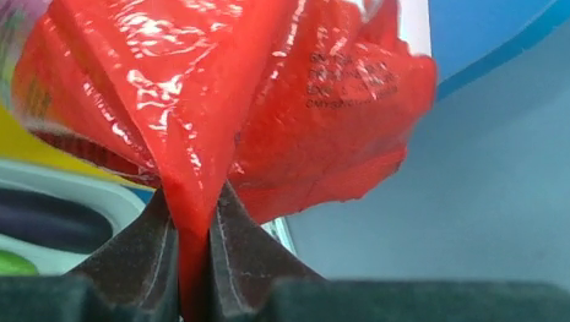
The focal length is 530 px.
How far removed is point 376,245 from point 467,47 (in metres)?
0.321

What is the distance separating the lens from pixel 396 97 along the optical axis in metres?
0.164

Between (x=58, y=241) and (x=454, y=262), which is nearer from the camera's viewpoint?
(x=454, y=262)

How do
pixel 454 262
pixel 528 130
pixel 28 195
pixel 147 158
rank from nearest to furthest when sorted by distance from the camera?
pixel 147 158 < pixel 528 130 < pixel 454 262 < pixel 28 195

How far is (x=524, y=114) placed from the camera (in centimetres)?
38.6

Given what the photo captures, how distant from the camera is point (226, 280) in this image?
77 mm

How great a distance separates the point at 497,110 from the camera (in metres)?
0.401

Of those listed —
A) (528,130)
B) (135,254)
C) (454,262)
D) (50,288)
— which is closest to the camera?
(50,288)

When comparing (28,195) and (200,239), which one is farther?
(28,195)

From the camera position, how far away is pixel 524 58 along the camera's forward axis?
0.377 metres

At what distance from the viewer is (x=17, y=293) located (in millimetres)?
32

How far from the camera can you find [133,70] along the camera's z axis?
0.361 ft

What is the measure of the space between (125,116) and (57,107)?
0.90 inches

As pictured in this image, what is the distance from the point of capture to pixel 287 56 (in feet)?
0.470

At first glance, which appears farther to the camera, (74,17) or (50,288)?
(74,17)

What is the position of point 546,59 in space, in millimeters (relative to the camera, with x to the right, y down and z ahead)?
(165, -66, 364)

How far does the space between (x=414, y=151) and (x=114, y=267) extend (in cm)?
41.8

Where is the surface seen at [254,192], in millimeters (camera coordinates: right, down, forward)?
(-9, 9, 150)

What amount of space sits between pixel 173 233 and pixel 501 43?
0.605 feet

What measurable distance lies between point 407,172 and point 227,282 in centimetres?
42.7

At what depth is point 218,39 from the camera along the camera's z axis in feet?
0.390

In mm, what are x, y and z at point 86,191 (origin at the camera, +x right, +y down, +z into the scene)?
(-199, 31, 514)

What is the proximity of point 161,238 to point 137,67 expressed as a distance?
0.039 m
